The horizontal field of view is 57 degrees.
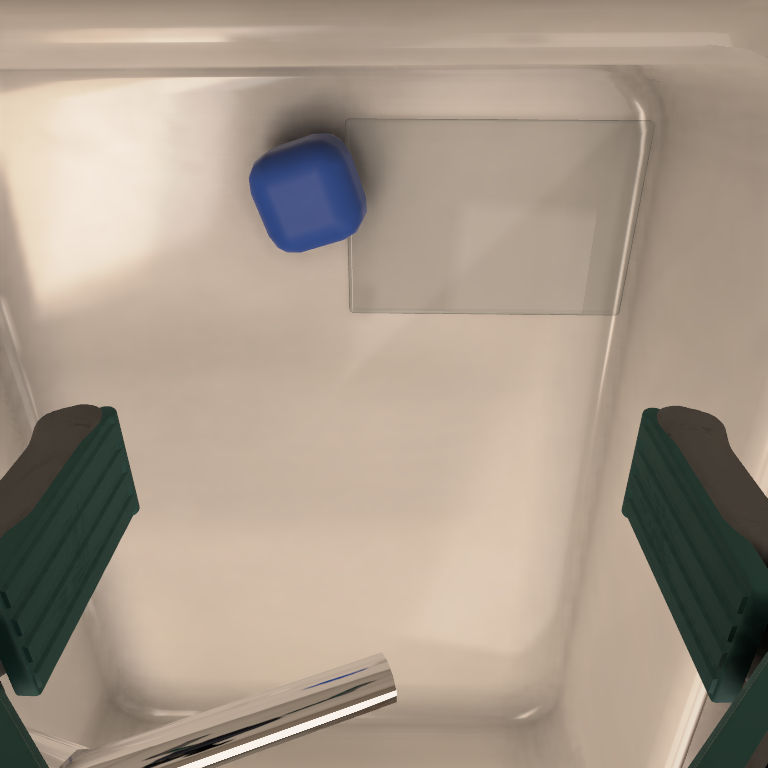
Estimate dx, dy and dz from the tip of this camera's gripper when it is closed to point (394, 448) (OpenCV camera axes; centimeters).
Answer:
(0.7, 2.1, 24.2)

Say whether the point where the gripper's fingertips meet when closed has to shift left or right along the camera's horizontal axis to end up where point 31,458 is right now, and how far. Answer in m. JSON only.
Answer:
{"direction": "left", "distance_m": 0.057}

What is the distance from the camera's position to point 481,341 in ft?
1.128

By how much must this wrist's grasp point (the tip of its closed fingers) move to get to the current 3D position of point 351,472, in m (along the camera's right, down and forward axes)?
(-0.017, 0.035, 0.251)

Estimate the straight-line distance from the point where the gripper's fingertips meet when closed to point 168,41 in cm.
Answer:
11.8

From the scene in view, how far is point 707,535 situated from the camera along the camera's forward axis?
0.102 metres

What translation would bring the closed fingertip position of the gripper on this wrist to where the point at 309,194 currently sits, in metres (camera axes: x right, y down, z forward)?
(-0.028, -0.087, 0.136)

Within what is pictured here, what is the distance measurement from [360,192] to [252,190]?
43mm

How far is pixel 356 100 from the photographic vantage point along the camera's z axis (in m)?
0.288

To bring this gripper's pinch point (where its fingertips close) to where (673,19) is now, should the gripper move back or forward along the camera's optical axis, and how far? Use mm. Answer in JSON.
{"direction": "forward", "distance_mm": 33}

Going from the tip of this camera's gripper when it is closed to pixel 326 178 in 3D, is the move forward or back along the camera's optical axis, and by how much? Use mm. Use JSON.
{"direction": "forward", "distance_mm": 133}

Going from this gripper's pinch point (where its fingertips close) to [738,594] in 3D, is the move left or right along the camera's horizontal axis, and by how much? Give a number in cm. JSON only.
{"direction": "right", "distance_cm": 4.8}

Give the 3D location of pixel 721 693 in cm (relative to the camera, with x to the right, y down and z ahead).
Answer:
(4.9, 4.5, 10.1)

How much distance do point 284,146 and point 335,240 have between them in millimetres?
41

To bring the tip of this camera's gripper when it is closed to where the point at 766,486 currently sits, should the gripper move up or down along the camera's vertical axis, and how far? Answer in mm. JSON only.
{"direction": "down", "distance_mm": 21}

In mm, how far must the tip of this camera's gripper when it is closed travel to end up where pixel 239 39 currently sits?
111

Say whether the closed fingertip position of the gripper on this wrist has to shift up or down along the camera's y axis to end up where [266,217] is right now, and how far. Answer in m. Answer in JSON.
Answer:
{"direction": "up", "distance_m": 0.081}

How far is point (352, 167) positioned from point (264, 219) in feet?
0.135

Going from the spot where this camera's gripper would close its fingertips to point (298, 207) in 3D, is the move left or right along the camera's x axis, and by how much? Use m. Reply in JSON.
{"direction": "left", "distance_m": 0.032}

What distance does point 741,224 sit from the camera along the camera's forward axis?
235mm
